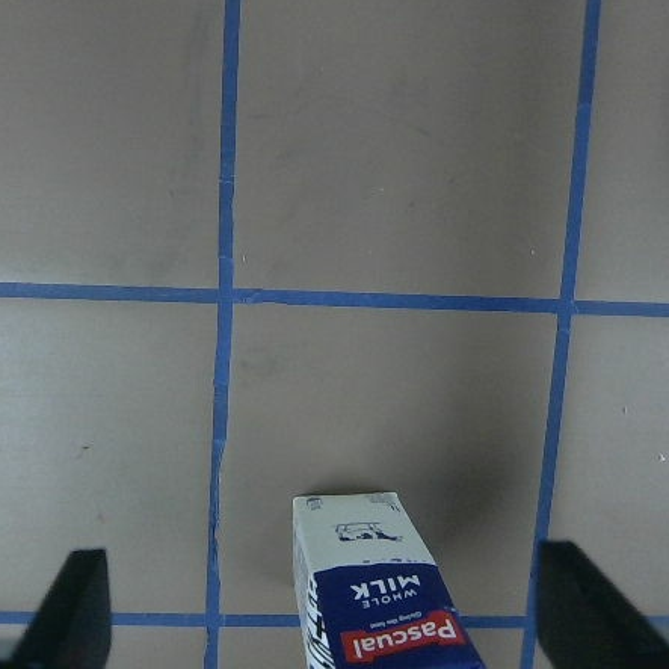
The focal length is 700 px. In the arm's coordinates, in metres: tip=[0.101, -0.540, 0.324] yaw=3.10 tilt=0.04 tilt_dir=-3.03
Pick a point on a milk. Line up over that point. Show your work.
Milk: pixel (384, 594)
Where the gripper would land: (268, 350)
Gap right in the picture ≈ 0.056 m
Gap up in the picture ≈ -0.112 m
Picture right, in the arm's axes = (cos(yaw), sin(yaw)) = (cos(3.10), sin(3.10)) = (-0.999, 0.042)
Picture up, in the arm's axes = (-sin(yaw), cos(yaw)) = (-0.042, -0.999)
Move = gap right × picture right + gap up × picture up = 0.056 × (-0.999, 0.042) + (-0.112) × (-0.042, -0.999) = (-0.051, 0.114) m
Target = tip + move = (0.101, -0.540) + (-0.051, 0.114) = (0.050, -0.426) m
Length of the move = √((-0.051)² + 0.114²) = 0.125 m
Lined up before the move (within 0.02 m)? 0.125 ≥ 0.02, so no
